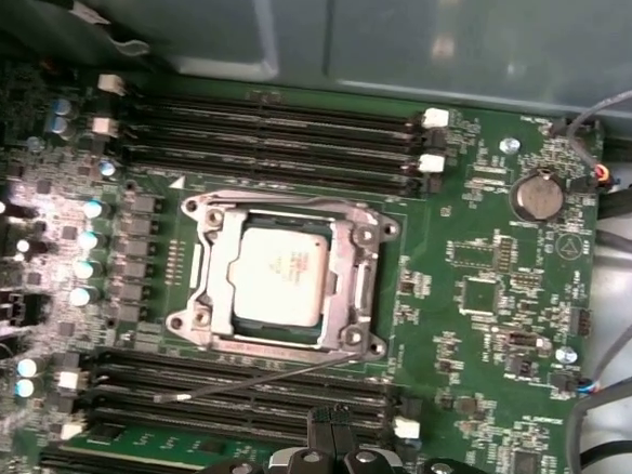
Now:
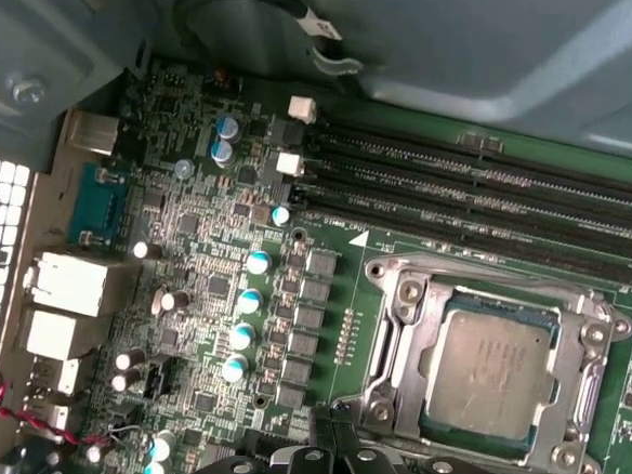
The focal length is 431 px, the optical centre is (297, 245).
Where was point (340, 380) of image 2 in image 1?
[172, 298]
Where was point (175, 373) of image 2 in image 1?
[40, 308]
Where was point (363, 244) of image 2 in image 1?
[180, 186]
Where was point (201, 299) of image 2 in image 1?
[57, 245]
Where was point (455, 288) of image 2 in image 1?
[249, 211]
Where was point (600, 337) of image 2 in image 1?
[368, 237]
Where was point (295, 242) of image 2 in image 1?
[127, 192]
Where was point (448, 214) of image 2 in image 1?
[244, 155]
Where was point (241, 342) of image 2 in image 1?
[84, 272]
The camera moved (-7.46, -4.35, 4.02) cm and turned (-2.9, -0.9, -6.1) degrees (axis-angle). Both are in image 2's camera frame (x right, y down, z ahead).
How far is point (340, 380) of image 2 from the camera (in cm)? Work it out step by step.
In image 1: (172, 298)
Lens distortion: small
Without the rotation = (172, 298) rotated by (2.9, 0.9, 6.1) degrees = (176, 263)
Parallax in x = 176 - 340 = -164 px
Pixels from centre = 176 - 297 = -121 px
Depth = (focal length * move right - pixels from centre * move ahead) / parallax = (431 * (-7.46) - (-121) * 4.02) / (-164) = (-3215.26 - (-486.42)) / (-164) = -2728.84 / (-164) = 16.6 cm
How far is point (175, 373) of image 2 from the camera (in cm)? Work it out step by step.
In image 1: (40, 308)
Lens distortion: small
Without the rotation = (40, 308) rotated by (2.9, 0.9, 6.1) degrees = (46, 259)
Parallax in x = 46 - 175 = -129 px
Pixels from centre = 46 - 297 = -251 px
Depth = (focal length * move right - pixels from centre * move ahead) / parallax = (431 * (-7.46) - (-251) * 4.02) / (-129) = (-3215.26 - (-1009.02)) / (-129) = -2206.24 / (-129) = 17.1 cm
